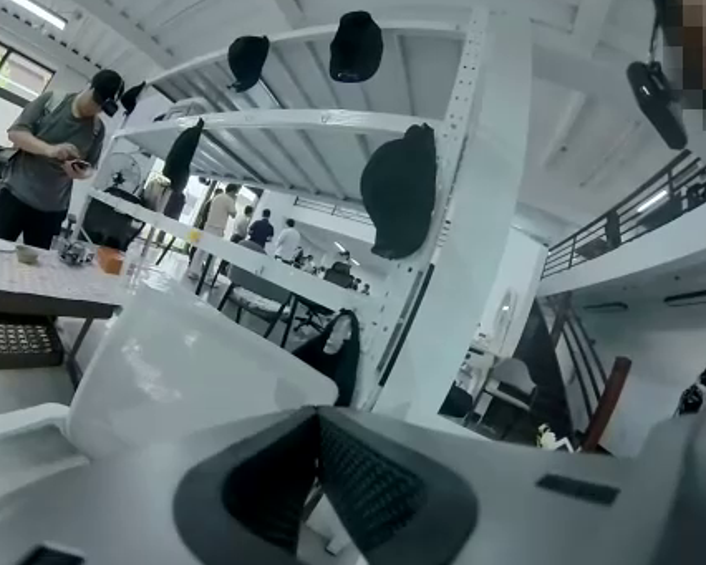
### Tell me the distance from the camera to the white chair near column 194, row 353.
From where the picture was taken, the white chair near column 194, row 353 is about 35.9 centimetres away.

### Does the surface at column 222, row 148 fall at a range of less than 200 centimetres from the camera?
yes

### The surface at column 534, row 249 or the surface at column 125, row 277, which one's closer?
For the surface at column 125, row 277 versus the surface at column 534, row 249, closer to the camera is the surface at column 125, row 277.

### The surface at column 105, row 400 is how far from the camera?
Seen from the camera, the surface at column 105, row 400 lies at a depth of 28.4 centimetres.

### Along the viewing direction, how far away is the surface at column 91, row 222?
From where the picture was taken, the surface at column 91, row 222 is about 119.1 centimetres away.

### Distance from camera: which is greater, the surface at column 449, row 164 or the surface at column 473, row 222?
Of the surface at column 449, row 164 and the surface at column 473, row 222, the more remote from the camera is the surface at column 473, row 222.

